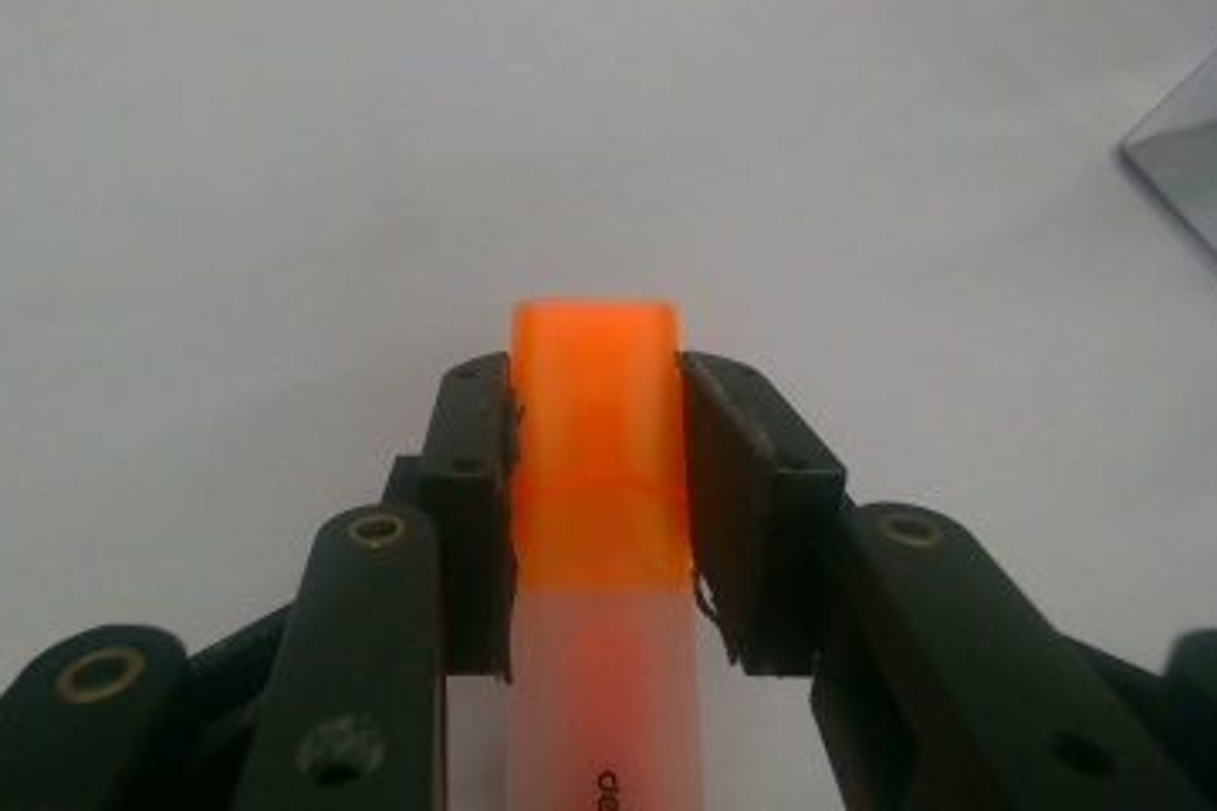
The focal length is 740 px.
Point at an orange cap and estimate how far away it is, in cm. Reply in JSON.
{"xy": [596, 481], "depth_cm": 9.6}
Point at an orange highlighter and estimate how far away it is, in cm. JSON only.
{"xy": [603, 751], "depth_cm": 8.6}
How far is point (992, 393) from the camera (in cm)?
15.2
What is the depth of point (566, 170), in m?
0.172
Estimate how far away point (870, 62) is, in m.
0.196
